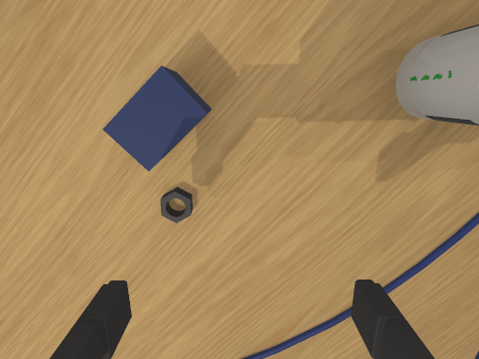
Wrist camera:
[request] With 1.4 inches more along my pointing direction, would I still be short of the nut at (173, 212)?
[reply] Yes
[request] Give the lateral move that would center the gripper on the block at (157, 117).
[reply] Best guess: 1.6 inches to the left.
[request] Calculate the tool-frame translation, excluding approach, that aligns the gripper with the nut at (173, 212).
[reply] Roughly 1.8 inches to the left and 0.3 inches up.
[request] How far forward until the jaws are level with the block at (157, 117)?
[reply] Approximately 1.6 inches.
